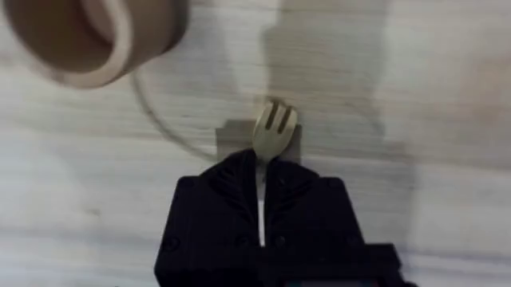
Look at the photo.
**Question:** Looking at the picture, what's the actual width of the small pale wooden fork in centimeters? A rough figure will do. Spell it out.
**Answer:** Three centimetres

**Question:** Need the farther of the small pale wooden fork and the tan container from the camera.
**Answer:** The small pale wooden fork

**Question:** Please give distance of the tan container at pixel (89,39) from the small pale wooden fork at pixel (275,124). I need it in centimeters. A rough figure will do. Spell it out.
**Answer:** Twelve centimetres

